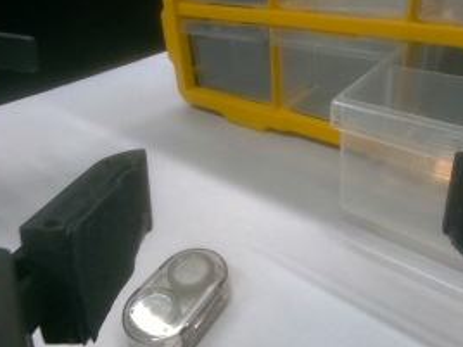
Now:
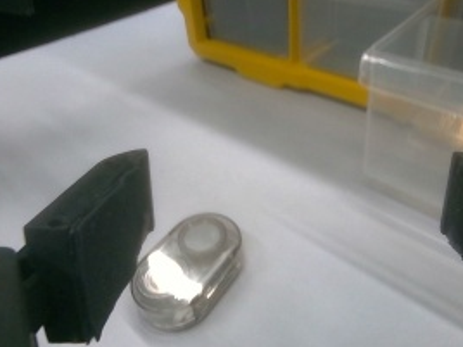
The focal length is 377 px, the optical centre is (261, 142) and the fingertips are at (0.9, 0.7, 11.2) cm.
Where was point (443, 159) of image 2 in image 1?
[416, 193]
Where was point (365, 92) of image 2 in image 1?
[337, 134]
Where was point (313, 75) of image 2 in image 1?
[295, 118]
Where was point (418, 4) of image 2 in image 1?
[384, 55]
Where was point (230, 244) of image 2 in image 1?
[217, 277]
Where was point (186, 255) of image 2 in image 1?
[175, 288]
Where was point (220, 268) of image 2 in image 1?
[207, 299]
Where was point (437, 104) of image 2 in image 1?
[407, 144]
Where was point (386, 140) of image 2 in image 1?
[361, 177]
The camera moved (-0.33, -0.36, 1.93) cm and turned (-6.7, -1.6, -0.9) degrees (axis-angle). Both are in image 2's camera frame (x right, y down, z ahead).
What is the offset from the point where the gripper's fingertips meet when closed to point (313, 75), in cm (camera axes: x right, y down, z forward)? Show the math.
Match in image 1: (295, 118)
Lens distortion: small
Corrected for the turn = (295, 118) rotated by (6.7, 1.6, 0.9) degrees = (307, 74)
Parallax in x = 307 − 313 = -6 px, too small to triangulate
Estimated depth ≈ 33.1 cm
Right of the camera = (x − centre x) × depth / focal length = (313 − 261) × 33.1 / 377 = 4.6 cm
Down from the camera = (y − centre y) × depth / focal length = (75 − 142) × 33.1 / 377 = -5.9 cm
From the fingertips = (right, down, depth) − fingertips = (4.6, -5.9, 33.1) − (0.9, 0.7, 11.2) = (3.7, -6.6, 21.9) cm
Would closing now pinch that exact spot? no
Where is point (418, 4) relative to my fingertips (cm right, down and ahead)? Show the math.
Match in image 1: (384, 55)
Lens distortion: small, but the point shifts too little to triangulate reliably
Estimated depth ≈ 24.4 cm
Right of the camera ≈ 10.2 cm
Down from the camera ≈ -9.1 cm
From the fingertips = (right, down, depth) − fingertips = (10.2, -9.1, 24.4) − (0.9, 0.7, 11.2) = (9.3, -9.8, 13.2) cm
Would closing now pinch that exact spot? no
